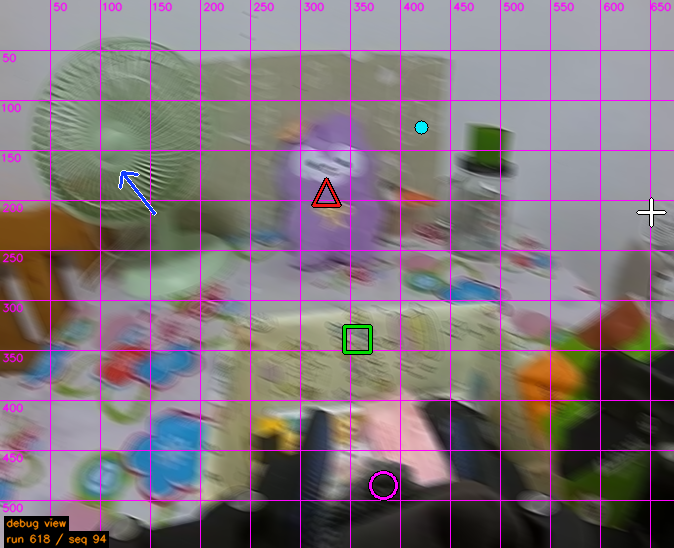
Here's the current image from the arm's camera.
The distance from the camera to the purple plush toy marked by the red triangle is 54.1cm.
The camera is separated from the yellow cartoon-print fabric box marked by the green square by 29.7cm.
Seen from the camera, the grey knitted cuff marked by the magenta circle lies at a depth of 7.3cm.
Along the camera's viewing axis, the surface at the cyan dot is 62.2cm out.
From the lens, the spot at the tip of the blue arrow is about 39.6cm away.
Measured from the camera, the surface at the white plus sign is 70.4cm away.
